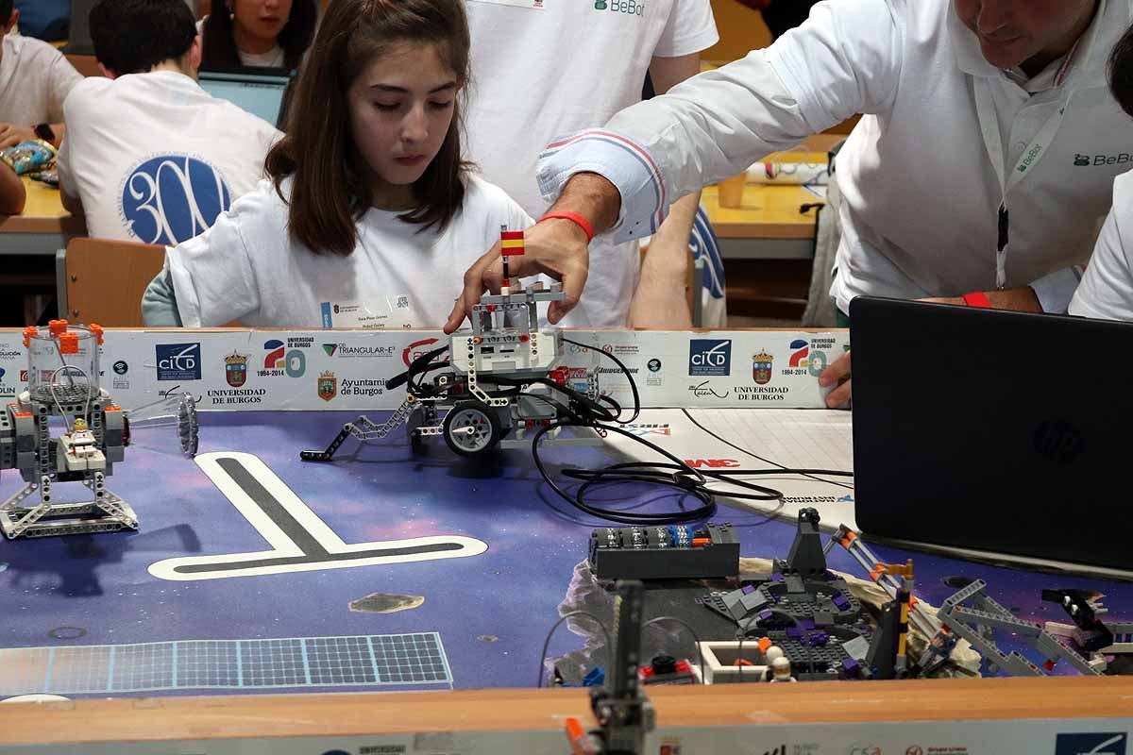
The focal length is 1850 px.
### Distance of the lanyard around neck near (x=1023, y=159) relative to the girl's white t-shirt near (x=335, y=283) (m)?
0.87 m

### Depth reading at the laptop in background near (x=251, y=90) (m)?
3.75 m

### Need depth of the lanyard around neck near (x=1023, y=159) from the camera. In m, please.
2.12 m

